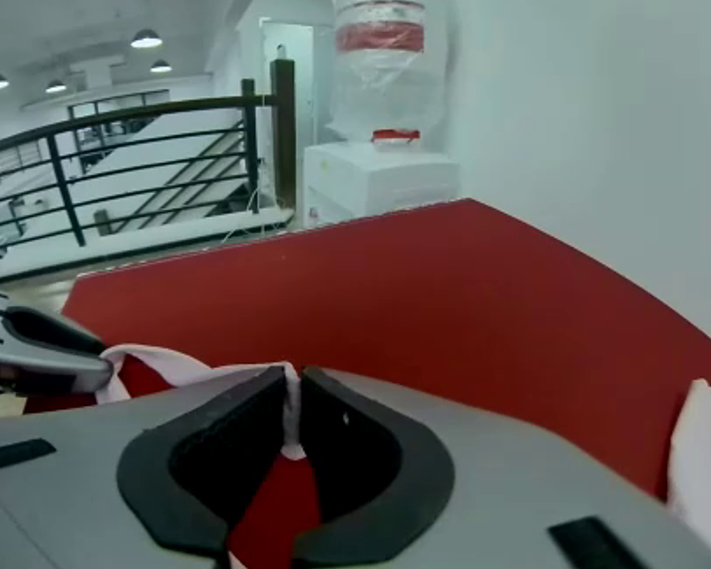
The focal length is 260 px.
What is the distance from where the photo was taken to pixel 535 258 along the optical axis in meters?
0.41

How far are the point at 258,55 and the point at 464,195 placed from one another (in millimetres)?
3616

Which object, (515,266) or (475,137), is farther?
(475,137)

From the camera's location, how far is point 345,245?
380 mm

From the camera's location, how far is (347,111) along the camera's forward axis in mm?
491

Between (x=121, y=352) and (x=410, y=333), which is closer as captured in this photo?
(x=121, y=352)

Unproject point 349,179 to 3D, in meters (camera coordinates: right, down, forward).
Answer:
(-0.007, -0.204, 0.495)

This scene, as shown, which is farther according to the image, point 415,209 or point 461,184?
point 461,184

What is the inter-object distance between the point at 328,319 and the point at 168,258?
23.8cm

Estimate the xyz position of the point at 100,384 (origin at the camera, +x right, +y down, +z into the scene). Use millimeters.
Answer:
(-188, 88, 143)

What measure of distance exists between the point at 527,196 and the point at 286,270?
504 mm

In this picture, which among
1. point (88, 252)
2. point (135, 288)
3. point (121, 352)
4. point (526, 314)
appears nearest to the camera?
point (121, 352)

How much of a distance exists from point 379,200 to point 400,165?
0.08 meters

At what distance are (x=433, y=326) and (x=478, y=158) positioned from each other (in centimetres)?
48.0

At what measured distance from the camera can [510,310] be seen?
30.3 centimetres

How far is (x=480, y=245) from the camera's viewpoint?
42.3 cm

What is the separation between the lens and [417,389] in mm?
214

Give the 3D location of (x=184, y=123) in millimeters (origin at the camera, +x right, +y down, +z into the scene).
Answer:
(-1526, -1473, 1805)

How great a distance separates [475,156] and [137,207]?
2.54m

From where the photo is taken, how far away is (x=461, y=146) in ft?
1.91

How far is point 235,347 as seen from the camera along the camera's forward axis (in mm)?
219

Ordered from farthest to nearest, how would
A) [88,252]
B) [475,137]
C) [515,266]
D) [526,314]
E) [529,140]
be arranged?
[88,252], [475,137], [529,140], [515,266], [526,314]

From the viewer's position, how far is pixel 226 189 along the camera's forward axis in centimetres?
217.9
